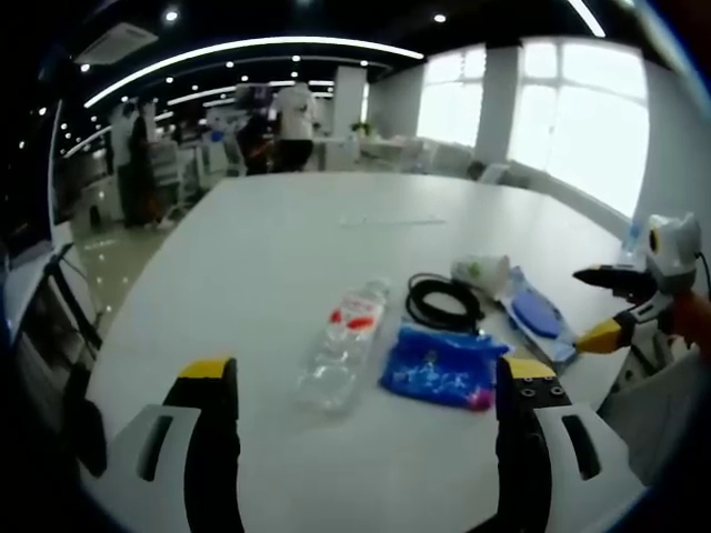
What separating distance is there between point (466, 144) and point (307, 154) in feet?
7.574

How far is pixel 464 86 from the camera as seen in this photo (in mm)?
2648

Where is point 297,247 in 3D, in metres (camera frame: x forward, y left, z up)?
(0.431, 0.128, 0.026)

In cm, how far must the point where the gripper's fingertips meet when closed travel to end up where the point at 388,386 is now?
11.4

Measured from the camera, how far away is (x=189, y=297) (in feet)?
0.920

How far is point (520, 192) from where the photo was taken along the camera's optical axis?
1318 millimetres

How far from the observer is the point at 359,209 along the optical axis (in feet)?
2.043

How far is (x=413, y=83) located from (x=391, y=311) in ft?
16.953

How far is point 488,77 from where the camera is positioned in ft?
6.978

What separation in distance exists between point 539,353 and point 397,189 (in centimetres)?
73.3

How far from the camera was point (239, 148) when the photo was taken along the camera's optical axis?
2.011m

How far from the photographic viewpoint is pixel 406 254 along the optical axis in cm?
44.1

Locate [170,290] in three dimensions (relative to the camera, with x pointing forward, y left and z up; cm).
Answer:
(28.3, 31.4, -4.8)

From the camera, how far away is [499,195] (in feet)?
3.477

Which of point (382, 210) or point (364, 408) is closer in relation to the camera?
point (364, 408)

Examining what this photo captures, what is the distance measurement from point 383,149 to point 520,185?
191.0 cm

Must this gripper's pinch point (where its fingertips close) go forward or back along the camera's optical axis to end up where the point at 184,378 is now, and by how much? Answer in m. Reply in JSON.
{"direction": "back", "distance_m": 0.054}

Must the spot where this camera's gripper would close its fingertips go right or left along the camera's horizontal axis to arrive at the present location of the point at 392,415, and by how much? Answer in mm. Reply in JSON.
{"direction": "right", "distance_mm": 28}

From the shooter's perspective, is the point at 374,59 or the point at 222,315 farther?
the point at 374,59

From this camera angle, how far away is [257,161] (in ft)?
6.993

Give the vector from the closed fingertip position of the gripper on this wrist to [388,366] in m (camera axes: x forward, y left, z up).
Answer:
(0.098, -0.026, -0.057)

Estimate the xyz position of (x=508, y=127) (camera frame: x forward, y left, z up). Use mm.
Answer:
(2142, -1737, 1625)

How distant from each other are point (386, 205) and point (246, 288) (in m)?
0.468

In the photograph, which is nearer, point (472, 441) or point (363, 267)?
point (472, 441)

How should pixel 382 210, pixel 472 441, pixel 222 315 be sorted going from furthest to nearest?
1. pixel 382 210
2. pixel 222 315
3. pixel 472 441

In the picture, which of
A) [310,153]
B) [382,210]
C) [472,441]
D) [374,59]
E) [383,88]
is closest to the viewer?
[472,441]

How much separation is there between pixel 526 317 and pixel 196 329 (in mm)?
463
